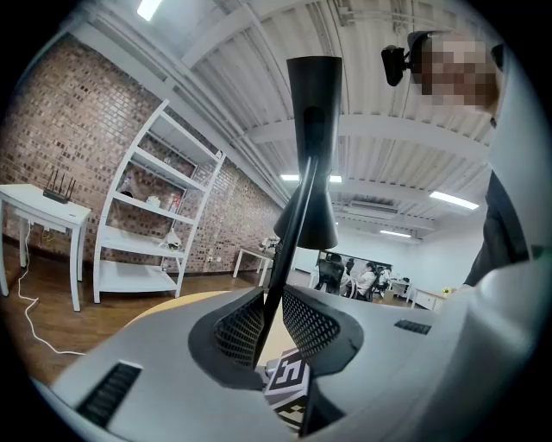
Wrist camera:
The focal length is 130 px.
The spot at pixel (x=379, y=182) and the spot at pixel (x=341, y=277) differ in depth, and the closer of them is the spot at pixel (x=341, y=277).
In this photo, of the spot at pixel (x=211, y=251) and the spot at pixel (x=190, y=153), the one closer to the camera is the spot at pixel (x=190, y=153).
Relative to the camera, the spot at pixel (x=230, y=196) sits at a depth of 2.62 m.
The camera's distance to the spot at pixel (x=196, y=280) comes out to 1.94 m.
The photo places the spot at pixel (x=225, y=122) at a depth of 1.74 m.
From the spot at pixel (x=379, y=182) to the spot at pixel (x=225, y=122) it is 3.37 m.
